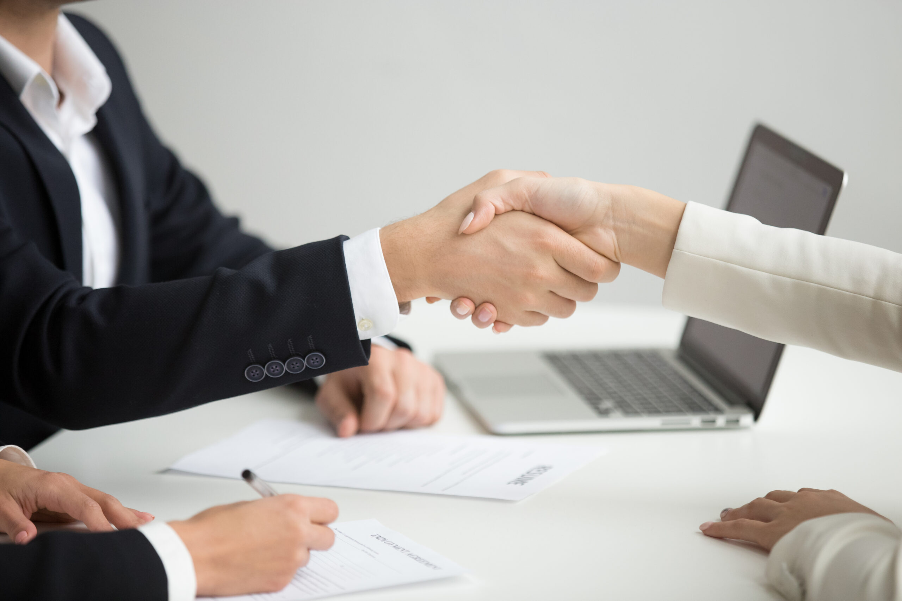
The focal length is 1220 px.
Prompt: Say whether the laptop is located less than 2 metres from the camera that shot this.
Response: Yep.

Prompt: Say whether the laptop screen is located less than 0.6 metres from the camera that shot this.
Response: Nope.

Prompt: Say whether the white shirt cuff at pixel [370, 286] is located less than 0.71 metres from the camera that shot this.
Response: Nope.

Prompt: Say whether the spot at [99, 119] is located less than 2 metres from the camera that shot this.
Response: Yep.

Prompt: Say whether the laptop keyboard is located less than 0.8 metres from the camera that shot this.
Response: Nope.

